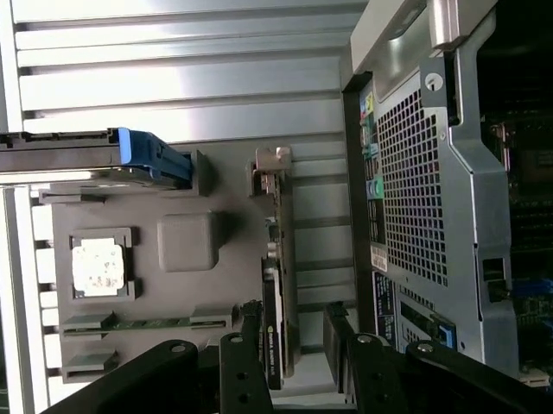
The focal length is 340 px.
camera distance the gpu at (278, 259) minus the silvery bracket at (272, 168): 2 in.
camera distance point (39, 266) minus point (437, 61): 6 in.
camera distance point (219, 35) minus point (411, 232): 4 in.
camera distance point (105, 121) minus point (462, 254): 6 in.
lens-to-grey tray at (226, 285) distance: 12 in.
measured depth of point (88, 103): 12 in.
measured distance the grey tray at (226, 285) to the silvery bracket at (272, 168): 6 in.
3D distance between point (88, 103) and the gpu at (278, 259): 9 in.
